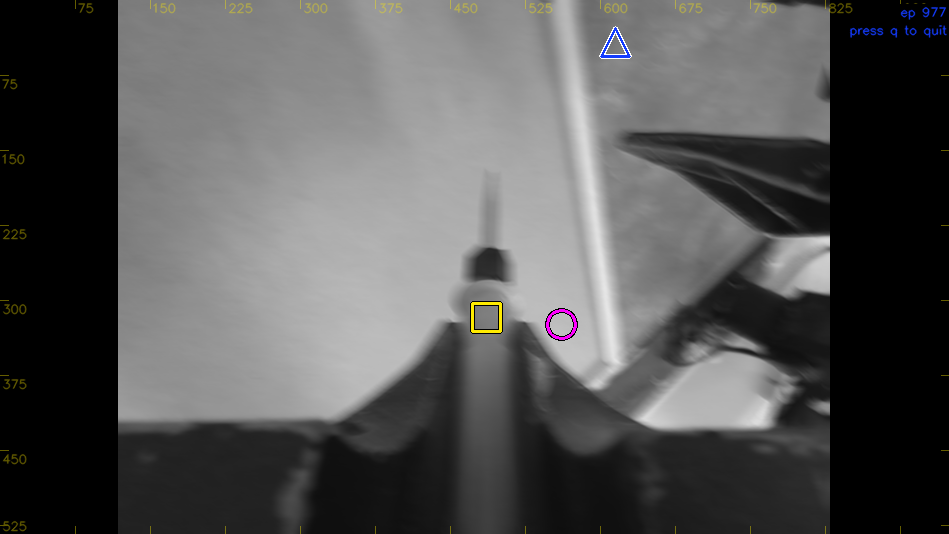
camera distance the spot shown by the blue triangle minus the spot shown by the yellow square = 16.4 cm
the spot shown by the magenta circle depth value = 37.0 cm
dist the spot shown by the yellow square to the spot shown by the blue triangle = 23.9 cm
